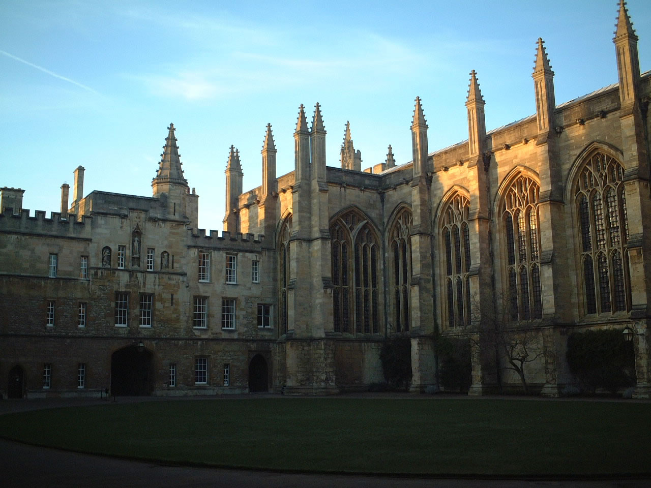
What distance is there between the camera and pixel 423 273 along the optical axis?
41.4m

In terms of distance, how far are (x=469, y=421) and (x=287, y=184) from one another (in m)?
29.3

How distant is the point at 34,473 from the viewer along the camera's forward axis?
11727 mm

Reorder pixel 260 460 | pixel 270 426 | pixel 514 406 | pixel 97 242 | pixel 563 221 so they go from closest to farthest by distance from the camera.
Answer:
pixel 260 460
pixel 270 426
pixel 514 406
pixel 563 221
pixel 97 242

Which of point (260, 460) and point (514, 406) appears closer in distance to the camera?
point (260, 460)

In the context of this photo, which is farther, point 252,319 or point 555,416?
point 252,319

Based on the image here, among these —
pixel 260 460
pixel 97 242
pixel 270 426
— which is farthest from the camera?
pixel 97 242

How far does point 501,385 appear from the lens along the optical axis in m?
36.8

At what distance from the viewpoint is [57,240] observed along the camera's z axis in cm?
3950

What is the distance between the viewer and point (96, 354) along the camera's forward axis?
130 feet

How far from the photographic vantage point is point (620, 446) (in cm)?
1323

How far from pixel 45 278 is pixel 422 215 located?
71.1 feet

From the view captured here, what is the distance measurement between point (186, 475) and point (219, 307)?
33.1 metres

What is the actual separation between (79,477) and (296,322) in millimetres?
30398

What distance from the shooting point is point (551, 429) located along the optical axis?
16.5 metres

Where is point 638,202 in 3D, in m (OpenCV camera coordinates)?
(13.34, -1.77, 30.12)

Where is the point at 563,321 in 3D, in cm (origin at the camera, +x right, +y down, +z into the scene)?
(1120, 365, 3331)

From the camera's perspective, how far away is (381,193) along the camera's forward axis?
46500 millimetres

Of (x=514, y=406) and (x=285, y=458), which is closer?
(x=285, y=458)

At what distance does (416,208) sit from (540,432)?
27.1 m

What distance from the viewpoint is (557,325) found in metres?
33.0

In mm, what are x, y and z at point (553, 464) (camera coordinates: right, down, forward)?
(3727, 3602, 11555)

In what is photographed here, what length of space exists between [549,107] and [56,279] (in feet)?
90.9
